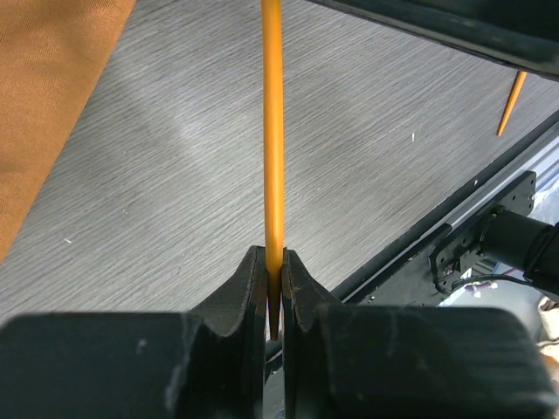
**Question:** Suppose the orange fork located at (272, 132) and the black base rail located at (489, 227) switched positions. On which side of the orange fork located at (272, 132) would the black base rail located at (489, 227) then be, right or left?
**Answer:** Left.

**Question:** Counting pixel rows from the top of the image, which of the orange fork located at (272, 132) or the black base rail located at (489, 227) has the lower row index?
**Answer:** The orange fork.

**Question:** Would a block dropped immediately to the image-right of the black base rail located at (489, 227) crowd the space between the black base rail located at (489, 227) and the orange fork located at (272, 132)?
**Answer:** No.

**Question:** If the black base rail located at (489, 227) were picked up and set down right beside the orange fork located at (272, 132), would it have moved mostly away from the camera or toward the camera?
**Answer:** Toward the camera.

